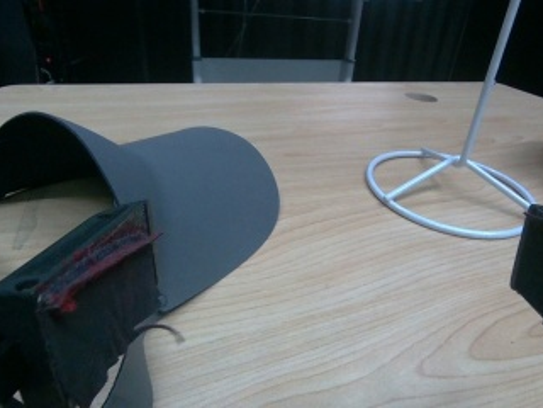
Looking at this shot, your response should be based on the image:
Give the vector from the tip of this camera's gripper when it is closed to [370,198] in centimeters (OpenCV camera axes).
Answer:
(5.9, -1.2, 16.8)

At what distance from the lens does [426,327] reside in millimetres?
177

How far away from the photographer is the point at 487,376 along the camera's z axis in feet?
0.506

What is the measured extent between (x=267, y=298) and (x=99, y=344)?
0.126m

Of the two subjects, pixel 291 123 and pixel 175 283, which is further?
pixel 291 123

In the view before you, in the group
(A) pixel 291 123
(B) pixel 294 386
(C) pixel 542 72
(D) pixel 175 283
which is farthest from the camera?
(C) pixel 542 72

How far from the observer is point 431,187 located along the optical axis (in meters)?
0.299

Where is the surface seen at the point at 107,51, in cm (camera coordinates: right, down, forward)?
(-70.4, -65.7, 164.6)

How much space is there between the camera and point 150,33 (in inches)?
62.90

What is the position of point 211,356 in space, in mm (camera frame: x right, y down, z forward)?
(-26, 65, 161)

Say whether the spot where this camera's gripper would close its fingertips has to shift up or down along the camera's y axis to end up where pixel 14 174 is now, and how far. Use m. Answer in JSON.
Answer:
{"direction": "up", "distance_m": 0.026}

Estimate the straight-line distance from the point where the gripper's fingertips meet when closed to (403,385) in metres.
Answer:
0.086

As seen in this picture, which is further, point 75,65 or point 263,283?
point 75,65

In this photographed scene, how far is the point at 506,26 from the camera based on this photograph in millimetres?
223

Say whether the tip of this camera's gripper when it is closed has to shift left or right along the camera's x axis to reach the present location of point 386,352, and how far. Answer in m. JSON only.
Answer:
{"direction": "right", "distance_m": 0.034}

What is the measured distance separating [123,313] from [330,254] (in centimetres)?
15.9

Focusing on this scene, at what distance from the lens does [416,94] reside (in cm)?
55.9

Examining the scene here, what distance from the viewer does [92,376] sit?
0.068 meters

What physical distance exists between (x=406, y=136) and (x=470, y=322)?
26.1 centimetres

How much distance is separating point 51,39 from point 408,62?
2024mm

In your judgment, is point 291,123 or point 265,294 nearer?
point 265,294

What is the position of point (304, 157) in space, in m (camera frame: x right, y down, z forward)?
(0.031, -0.043, 0.336)

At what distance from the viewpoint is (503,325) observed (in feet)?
0.585

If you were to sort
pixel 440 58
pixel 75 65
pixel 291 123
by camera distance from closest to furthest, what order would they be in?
1. pixel 291 123
2. pixel 75 65
3. pixel 440 58

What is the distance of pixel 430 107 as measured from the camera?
1.653ft

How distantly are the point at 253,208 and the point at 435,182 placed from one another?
16.9 cm

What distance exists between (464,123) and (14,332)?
50.4 centimetres
